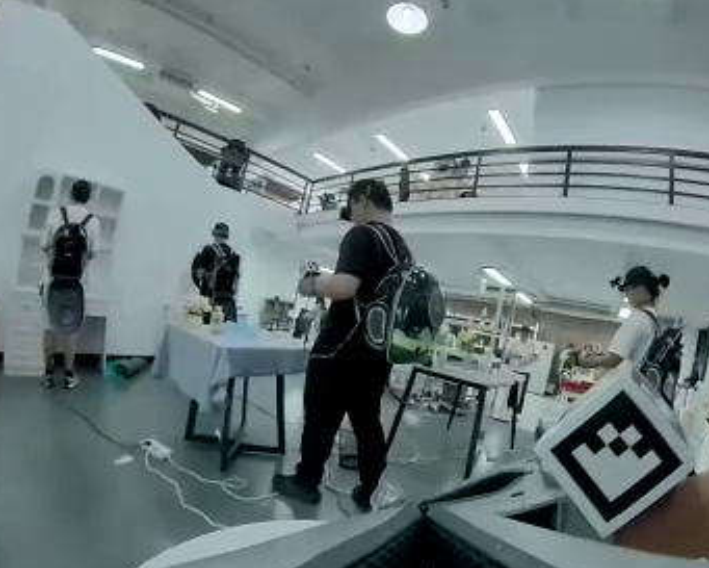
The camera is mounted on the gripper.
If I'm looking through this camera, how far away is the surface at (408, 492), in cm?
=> ~176.6 centimetres
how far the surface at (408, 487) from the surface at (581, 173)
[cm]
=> ~444.1 centimetres
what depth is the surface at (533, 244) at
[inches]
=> ~162.3 inches
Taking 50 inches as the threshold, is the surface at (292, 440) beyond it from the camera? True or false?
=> True
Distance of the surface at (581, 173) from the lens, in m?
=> ~3.655 metres
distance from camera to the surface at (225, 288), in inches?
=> ~152.8 inches
